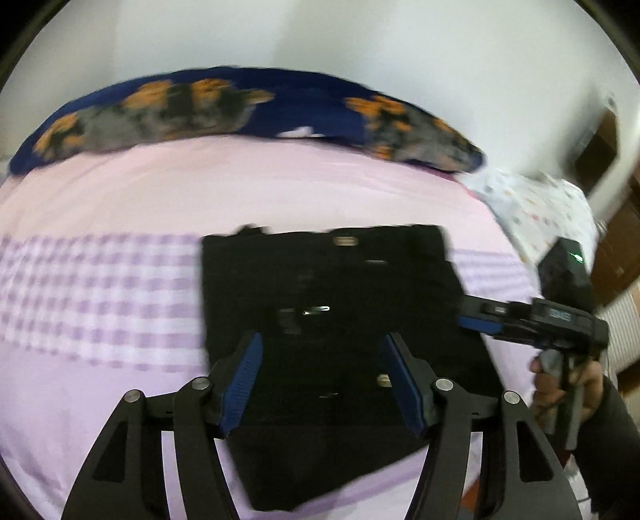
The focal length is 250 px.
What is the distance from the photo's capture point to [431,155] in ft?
1.606

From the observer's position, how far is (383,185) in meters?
0.410

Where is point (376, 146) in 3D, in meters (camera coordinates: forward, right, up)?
(0.447, 0.113, 0.251)

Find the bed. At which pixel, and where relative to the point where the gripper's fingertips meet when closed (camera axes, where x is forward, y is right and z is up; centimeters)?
(120,208), offset (7.9, -23.4, 10.6)

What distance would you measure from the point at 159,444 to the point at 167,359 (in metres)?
0.121

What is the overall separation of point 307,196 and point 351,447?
0.949 feet

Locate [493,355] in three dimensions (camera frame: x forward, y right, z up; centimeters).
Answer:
(26.0, 23.5, -11.6)

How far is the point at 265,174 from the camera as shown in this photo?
12.52 inches

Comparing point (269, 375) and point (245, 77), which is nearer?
point (269, 375)

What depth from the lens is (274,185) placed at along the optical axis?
0.311 metres

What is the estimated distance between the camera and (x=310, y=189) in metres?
0.330

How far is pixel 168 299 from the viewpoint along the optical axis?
182 mm

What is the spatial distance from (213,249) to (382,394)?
193 mm

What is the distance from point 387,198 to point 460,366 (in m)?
0.283

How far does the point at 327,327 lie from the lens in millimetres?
198

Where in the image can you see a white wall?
[361, 36]

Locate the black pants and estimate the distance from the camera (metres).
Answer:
[339,288], 0.217 metres

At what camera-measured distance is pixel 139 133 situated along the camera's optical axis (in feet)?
0.853

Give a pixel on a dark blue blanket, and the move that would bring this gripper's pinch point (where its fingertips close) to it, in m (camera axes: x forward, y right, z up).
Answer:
(311,100), offset (0.206, -0.014, 0.314)

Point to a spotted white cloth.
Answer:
(532, 200)

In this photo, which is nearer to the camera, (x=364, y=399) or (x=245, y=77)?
(x=364, y=399)

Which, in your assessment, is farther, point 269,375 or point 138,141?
point 138,141
